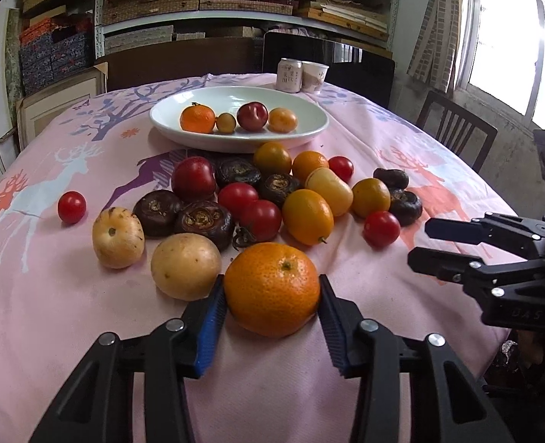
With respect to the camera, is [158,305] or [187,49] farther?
[187,49]

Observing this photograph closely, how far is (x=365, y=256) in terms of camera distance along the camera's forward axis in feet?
0.544

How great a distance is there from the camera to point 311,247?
171 mm

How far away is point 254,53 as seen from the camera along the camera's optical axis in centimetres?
107.1

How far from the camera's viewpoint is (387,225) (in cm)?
16.7

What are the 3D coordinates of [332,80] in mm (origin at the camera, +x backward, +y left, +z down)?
(-1226, -372, -872)

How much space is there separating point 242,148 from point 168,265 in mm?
160

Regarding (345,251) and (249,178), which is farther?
(249,178)

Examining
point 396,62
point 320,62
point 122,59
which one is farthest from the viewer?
point 396,62

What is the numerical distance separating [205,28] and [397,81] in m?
1.376

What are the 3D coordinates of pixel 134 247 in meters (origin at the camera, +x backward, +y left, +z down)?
(-0.130, 0.088, 0.017)

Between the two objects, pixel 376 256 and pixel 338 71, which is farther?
pixel 338 71

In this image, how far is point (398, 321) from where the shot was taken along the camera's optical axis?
0.404 ft

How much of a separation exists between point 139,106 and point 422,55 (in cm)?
166.9

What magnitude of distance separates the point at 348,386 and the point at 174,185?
18.5 cm

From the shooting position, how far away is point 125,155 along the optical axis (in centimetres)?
24.6

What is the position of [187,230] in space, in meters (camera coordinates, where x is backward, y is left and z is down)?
(-0.148, 0.056, 0.006)

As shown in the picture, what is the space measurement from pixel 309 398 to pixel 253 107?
29.9 cm

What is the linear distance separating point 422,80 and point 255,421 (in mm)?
1749

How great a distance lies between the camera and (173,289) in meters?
0.109

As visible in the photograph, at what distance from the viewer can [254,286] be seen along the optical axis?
93 mm

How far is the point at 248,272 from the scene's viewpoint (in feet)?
0.321

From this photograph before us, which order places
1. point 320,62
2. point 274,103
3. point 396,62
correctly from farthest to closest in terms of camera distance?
point 396,62
point 320,62
point 274,103
